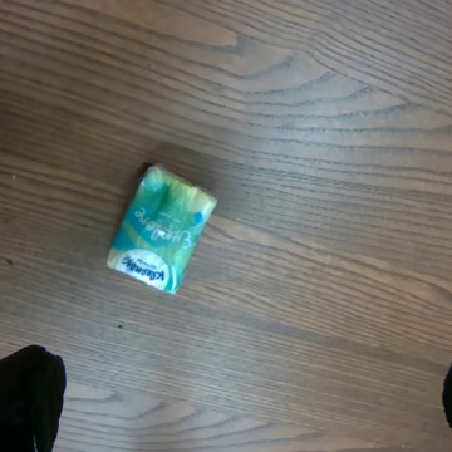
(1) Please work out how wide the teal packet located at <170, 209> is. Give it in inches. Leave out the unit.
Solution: 1.9
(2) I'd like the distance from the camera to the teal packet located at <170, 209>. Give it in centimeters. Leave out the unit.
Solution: 26.3
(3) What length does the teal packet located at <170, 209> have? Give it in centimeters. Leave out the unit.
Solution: 7.3
